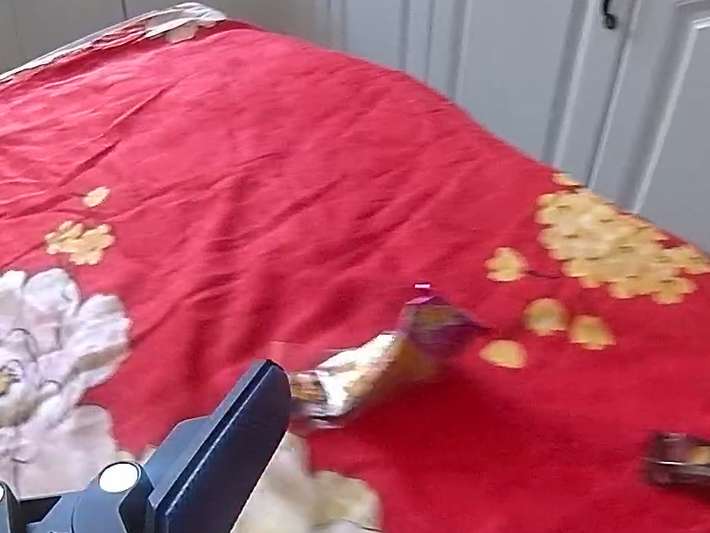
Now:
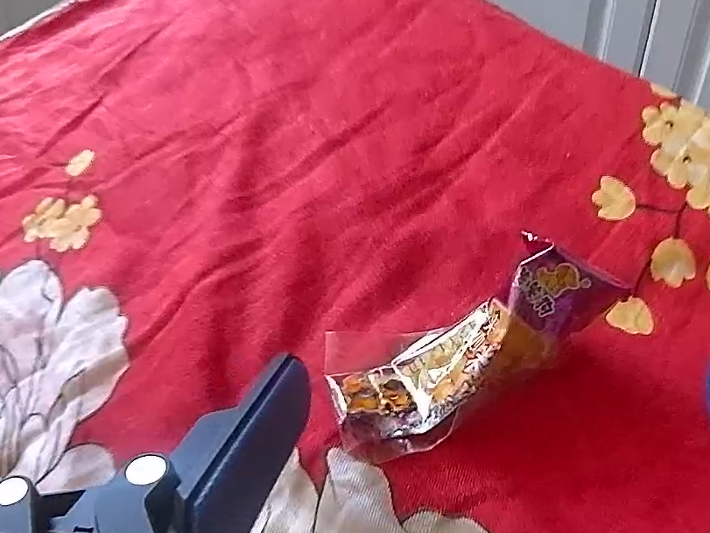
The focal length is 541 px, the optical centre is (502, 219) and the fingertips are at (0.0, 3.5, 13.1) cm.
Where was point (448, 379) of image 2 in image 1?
[356, 381]
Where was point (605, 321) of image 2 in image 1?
[480, 354]
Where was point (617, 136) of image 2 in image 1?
[517, 216]
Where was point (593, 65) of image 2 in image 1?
[513, 156]
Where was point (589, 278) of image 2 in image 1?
[461, 319]
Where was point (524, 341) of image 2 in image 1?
[413, 360]
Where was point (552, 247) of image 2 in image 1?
[437, 295]
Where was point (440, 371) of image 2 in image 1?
[351, 375]
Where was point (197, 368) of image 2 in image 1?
[181, 359]
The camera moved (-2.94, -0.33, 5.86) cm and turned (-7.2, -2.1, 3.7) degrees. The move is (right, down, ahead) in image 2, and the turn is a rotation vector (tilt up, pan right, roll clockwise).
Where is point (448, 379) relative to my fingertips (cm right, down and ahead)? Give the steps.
Same point in image 1: (356, 381)
Lens distortion: too large to triangulate
Depth ≈ 13.5 cm
Right of the camera = (x - centre x) * depth / focal length = (448 - 502) * 13.5 / 541 = -1.3 cm
Down from the camera = (y - centre y) * depth / focal length = (379 - 219) * 13.5 / 541 = 4.0 cm
From the fingertips = (right, down, depth) - fingertips = (-1.3, 4.0, 13.5) - (0.0, 3.5, 13.1) = (-1.3, 0.5, 0.4) cm
Between the fingers? yes
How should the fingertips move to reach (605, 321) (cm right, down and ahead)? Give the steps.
Same point in image 1: (480, 354)
Lens distortion: small
With the camera's turn undone = (480, 354) rotated by (7.2, 2.1, -3.7) degrees = (507, 284)
Shift in x = 507 - 605 = -98 px
Pixels from centre = 507 - 502 = 5 px
Depth = (focal length * move right - pixels from centre * move ahead) / shift = (541 * (-2.94) - 5 * 5.86) / (-98) = (-1590.54 - 29.3) / (-98) = -1619.84 / (-98) = 16.5 cm
Right of the camera = (x - centre x) * depth / focal length = (605 - 502) * 16.5 / 541 = 3.1 cm
Down from the camera = (y - centre y) * depth / focal length = (321 - 219) * 16.5 / 541 = 3.1 cm
From the fingertips = (right, down, depth) - fingertips = (3.1, 3.1, 16.5) - (0.0, 3.5, 13.1) = (3.1, -0.4, 3.4) cm
Between the fingers? no
